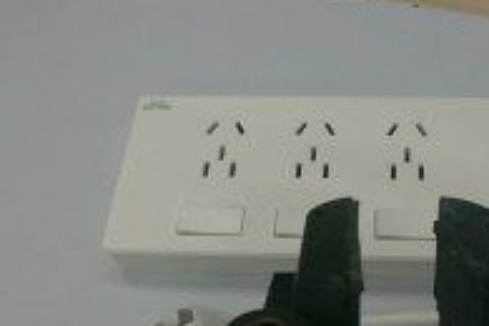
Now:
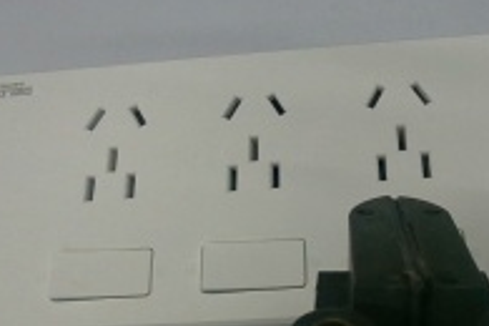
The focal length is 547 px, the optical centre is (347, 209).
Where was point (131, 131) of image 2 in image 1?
[235, 137]
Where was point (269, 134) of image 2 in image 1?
[323, 146]
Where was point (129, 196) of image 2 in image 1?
[231, 175]
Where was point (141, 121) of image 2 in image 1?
[242, 131]
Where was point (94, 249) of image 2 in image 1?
[206, 205]
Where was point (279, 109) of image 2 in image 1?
[331, 131]
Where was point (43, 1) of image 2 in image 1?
[171, 53]
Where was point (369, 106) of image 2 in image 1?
[388, 134]
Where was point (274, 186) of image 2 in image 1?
[325, 177]
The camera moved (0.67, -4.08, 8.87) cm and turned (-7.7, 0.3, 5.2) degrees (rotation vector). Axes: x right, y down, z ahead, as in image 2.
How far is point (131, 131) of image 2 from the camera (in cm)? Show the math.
Match in image 1: (235, 137)
Lens distortion: small
With the camera's turn undone = (235, 137) rotated by (7.7, -0.3, -5.2) degrees = (219, 71)
Shift in x = 219 − 131 = 88 px
Pixels from centre = 219 − 347 = -128 px
Depth = (focal length × move right − pixels from centre × move ahead) / shift = (547 × 0.67 − (-128) × 8.87) / 88 = (366.49 − (-1135.36)) / 88 = 1501.85 / 88 = 17.1 cm
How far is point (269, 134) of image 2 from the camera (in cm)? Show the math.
Match in image 1: (323, 146)
Lens distortion: small
With the camera's turn undone = (323, 146) rotated by (7.7, -0.3, -5.2) degrees = (310, 73)
Shift in y = 73 − 134 = -61 px
Pixels from centre = 73 − 209 = -136 px
Depth = (focal length × move down − pixels from centre × move ahead) / shift = (547 × (-4.08) − (-136) × 8.87) / (-61) = (-2231.76 − (-1206.32)) / (-61) = -1025.44 / (-61) = 16.8 cm
